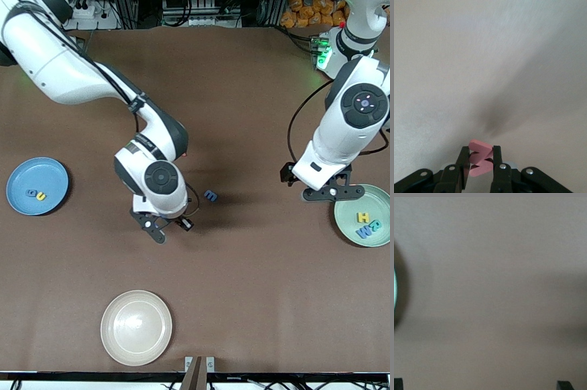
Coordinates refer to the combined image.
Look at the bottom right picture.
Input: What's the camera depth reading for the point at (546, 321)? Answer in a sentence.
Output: I'd say 15.1 inches.
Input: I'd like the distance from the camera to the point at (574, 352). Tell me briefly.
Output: Looks like 15.3 inches.
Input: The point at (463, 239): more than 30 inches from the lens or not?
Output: no
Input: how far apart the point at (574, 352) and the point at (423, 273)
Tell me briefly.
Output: Just about 10.0 inches.
